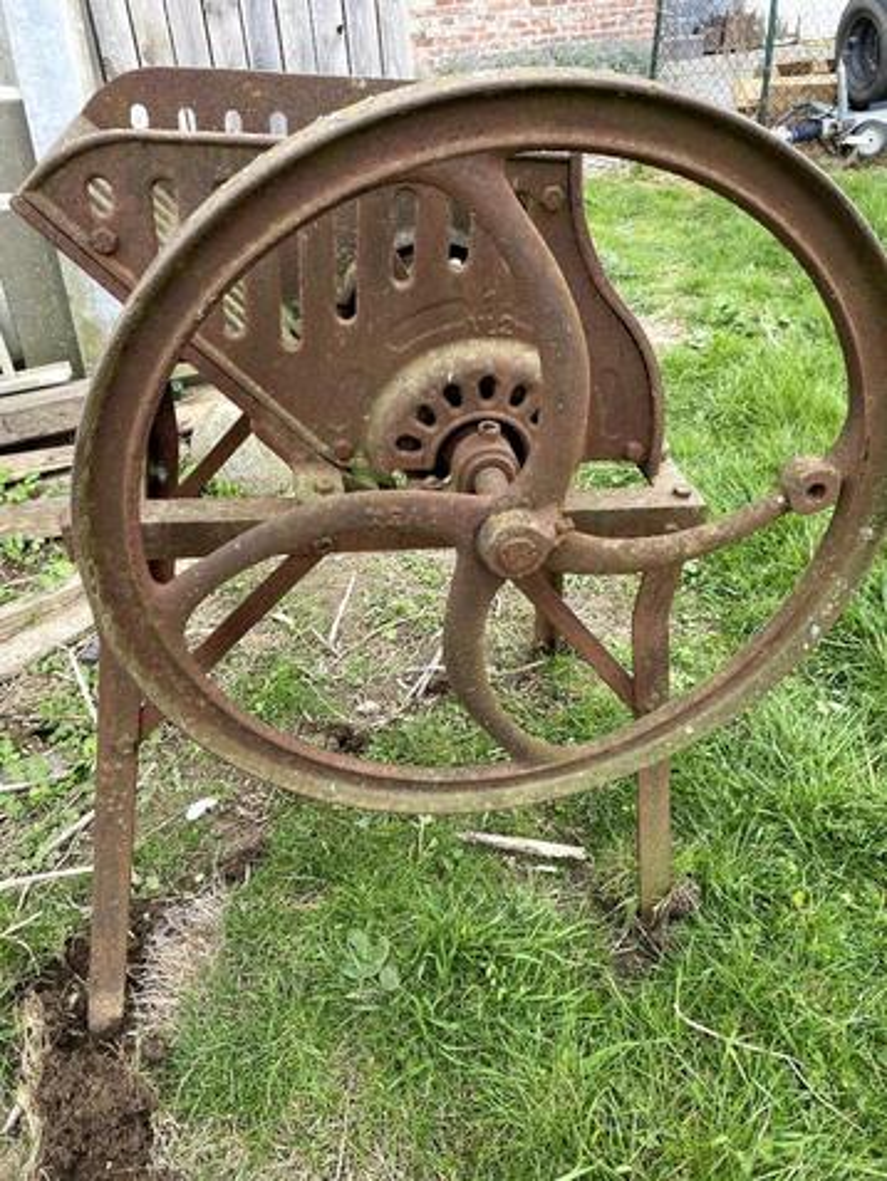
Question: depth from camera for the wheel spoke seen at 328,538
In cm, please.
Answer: 129.7 centimetres.

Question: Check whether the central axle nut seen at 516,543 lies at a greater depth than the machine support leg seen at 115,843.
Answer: No.

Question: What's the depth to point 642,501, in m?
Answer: That's 1.412 metres.

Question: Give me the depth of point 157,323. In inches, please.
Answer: Maybe 45.1 inches.

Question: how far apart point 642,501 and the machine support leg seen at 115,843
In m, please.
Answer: Approximately 0.578 metres.

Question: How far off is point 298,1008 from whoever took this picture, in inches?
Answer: Somewhere near 61.2 inches.

